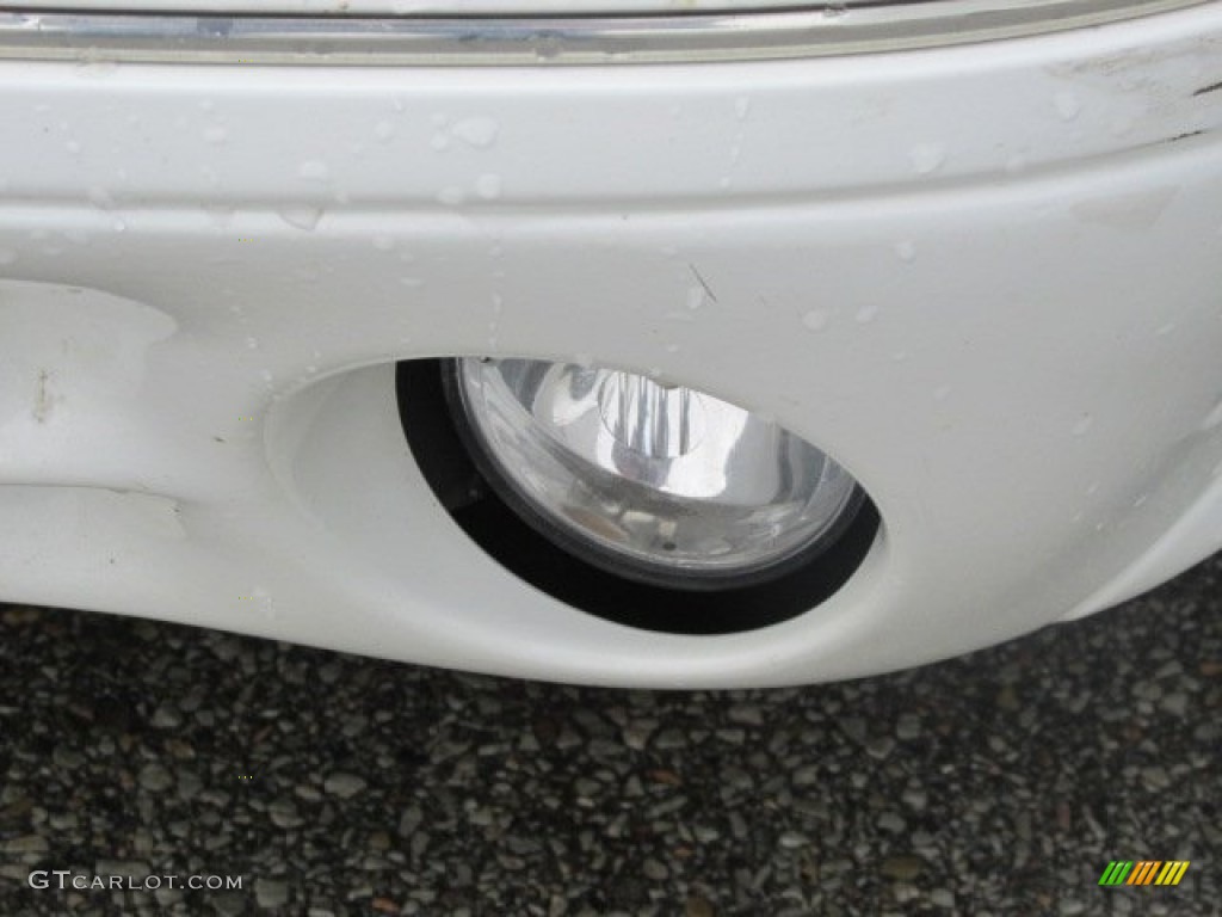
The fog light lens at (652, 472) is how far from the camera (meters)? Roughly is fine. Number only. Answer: 0.58
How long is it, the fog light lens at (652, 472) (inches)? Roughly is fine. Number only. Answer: 4
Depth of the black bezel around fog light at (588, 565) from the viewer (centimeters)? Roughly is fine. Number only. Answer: 58
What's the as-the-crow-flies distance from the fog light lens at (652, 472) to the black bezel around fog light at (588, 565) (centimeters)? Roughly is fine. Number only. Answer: 3
